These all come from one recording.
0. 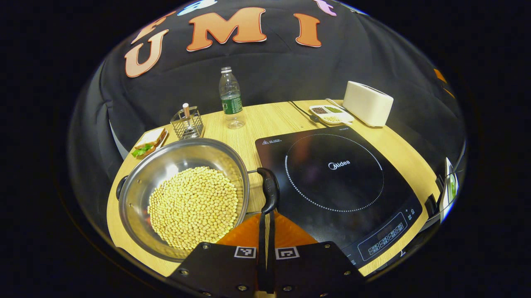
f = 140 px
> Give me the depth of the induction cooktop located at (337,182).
187 mm.
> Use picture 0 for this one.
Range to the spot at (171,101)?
525 mm.
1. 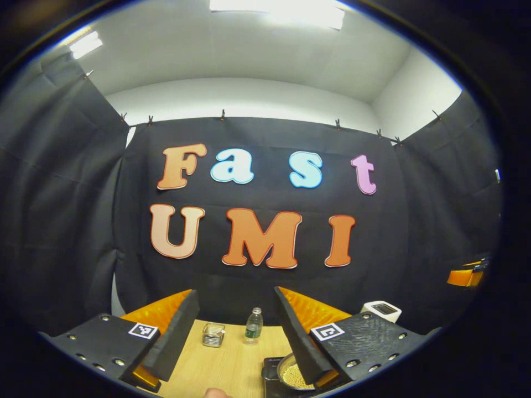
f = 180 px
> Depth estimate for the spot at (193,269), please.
791 mm.
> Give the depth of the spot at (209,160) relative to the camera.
910 mm.
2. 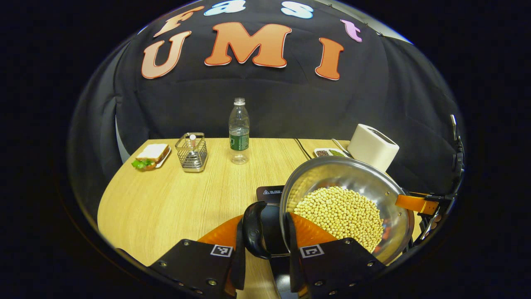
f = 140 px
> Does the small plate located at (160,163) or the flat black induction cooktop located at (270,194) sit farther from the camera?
The small plate.
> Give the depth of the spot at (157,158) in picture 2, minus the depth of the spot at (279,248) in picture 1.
-452 mm.
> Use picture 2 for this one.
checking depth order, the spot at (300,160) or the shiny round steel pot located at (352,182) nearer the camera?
The shiny round steel pot located at (352,182).
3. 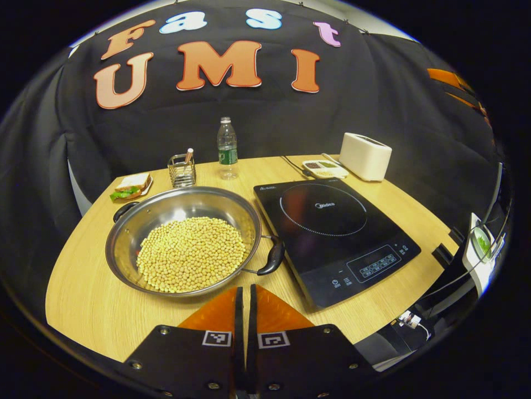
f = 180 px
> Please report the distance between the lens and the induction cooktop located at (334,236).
303 mm.
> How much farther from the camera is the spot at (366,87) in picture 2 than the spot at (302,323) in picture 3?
422 mm.
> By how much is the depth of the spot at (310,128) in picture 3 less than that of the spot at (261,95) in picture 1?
395 mm.
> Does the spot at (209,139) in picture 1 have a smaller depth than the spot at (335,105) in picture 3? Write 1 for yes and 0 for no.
0
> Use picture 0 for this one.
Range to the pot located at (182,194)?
219 mm.
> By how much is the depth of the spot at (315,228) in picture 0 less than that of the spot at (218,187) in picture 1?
752 mm.
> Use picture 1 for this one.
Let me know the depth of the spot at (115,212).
728 mm.
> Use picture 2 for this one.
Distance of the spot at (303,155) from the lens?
507 mm.
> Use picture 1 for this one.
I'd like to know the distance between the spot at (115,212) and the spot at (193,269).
580 mm.
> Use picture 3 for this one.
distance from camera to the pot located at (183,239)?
327 mm.
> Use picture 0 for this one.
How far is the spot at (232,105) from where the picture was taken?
367 mm.
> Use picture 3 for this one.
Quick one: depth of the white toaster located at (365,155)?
561 mm.
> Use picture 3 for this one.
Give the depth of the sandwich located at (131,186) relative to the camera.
444 mm.
